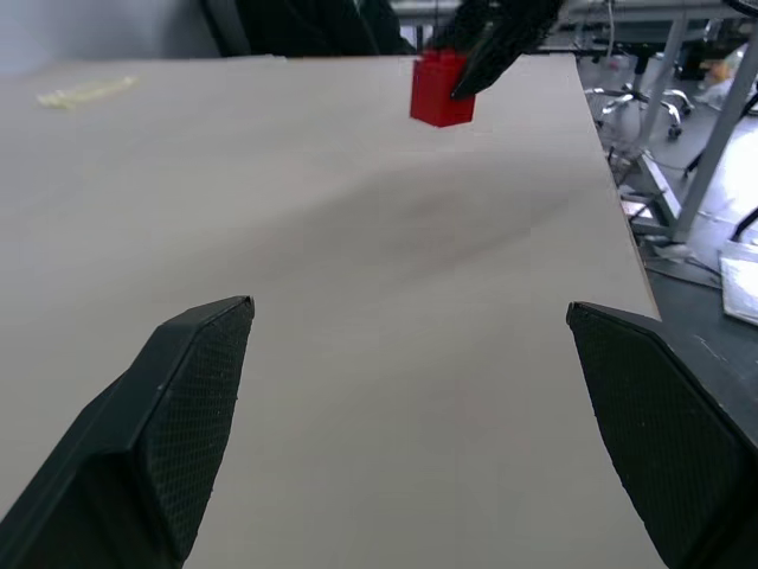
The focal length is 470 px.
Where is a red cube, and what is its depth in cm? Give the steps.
Pixel: (442, 88)
Opposite edges: (441, 127), (446, 50)
Span in the image = √((446 − 441)² + (127 − 50)²) = 77 px
Real span ≈ 5.1 cm
Depth = focal length × real span ÷ span in the image = 470 × 5.1 ÷ 77 = 31.1 cm
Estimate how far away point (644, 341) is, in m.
0.07
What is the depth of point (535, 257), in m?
0.26
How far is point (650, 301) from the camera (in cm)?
22.6
